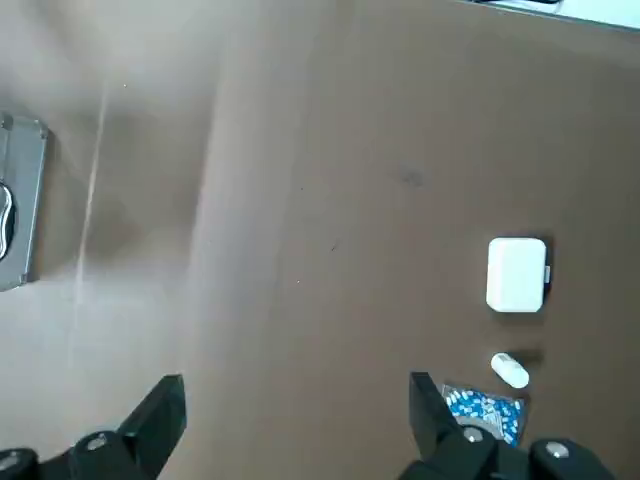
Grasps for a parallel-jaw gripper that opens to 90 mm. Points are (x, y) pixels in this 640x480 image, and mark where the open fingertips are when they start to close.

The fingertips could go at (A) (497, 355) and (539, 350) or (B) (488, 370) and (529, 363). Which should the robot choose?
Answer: B

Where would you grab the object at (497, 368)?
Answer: [[496, 382], [521, 356]]

